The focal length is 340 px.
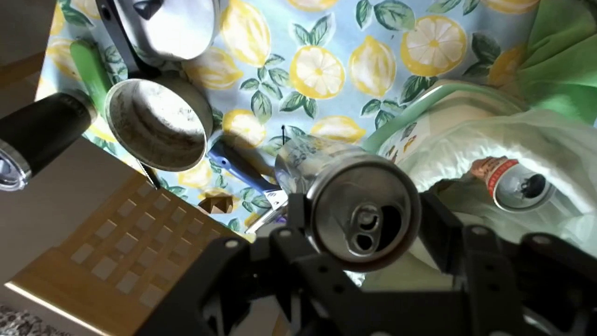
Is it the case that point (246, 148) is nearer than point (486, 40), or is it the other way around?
point (486, 40)

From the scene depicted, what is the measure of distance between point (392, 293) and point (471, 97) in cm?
32.1

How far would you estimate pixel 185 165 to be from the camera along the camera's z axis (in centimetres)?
56.8

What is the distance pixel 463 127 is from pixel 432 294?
0.722ft

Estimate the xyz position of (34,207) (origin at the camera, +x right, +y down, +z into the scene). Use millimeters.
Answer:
(-938, 131, 1204)

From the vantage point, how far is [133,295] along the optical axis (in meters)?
0.762

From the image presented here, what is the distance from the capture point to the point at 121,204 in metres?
0.810

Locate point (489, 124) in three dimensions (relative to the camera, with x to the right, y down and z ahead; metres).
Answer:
(0.148, -0.036, 0.270)

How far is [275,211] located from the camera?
2.132 ft

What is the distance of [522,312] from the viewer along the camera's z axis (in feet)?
0.250

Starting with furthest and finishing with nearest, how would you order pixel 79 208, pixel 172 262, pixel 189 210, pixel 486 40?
pixel 79 208
pixel 189 210
pixel 172 262
pixel 486 40

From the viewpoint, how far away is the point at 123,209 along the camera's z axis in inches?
31.85

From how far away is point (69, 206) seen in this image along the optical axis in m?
1.275

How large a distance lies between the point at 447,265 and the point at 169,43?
46.0 centimetres

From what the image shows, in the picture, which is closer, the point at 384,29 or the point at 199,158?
the point at 384,29

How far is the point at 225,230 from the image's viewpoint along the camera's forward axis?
0.963 meters

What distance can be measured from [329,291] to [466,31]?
41.8 centimetres

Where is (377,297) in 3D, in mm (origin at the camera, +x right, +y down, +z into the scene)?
(20, 33, 89)

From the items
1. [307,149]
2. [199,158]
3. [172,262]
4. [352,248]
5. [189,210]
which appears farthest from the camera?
[189,210]

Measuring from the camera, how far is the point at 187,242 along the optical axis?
34.64 inches

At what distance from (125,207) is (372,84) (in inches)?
25.74

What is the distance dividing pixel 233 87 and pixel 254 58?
61mm
